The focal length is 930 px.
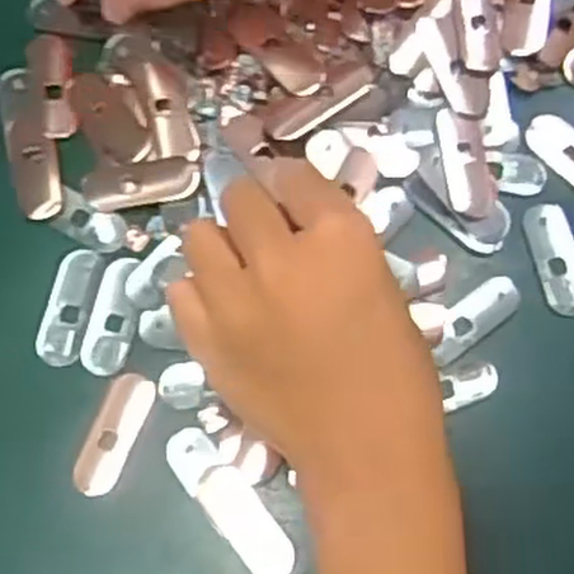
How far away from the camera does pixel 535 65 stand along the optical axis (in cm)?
41.6

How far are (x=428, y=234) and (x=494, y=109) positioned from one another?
6.2cm

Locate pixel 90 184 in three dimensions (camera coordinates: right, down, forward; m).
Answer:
(-0.084, -0.044, 0.409)

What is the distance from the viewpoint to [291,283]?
310mm

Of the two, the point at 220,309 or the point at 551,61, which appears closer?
the point at 220,309

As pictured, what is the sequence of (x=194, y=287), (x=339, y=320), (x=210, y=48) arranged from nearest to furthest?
(x=339, y=320) < (x=194, y=287) < (x=210, y=48)

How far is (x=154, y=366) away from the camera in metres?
0.385

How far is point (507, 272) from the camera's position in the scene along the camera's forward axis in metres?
0.388

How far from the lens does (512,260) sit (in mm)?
390

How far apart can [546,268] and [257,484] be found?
0.495 feet

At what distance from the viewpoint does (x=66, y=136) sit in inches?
16.42

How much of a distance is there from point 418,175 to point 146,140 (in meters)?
0.118

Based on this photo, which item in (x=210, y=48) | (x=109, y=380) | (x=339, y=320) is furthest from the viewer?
(x=210, y=48)

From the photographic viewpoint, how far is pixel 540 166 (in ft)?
1.318

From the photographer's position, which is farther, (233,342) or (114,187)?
(114,187)

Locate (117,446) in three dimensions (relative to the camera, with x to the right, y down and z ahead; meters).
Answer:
(-0.067, 0.063, 0.370)

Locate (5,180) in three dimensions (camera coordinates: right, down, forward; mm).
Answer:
(-122, -46, 412)

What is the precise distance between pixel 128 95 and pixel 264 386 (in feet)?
0.560

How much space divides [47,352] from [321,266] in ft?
0.452

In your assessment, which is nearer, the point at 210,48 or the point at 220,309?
the point at 220,309

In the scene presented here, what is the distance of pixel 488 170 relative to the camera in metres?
0.401

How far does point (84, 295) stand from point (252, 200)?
0.095m

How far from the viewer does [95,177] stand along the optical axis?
0.410 meters
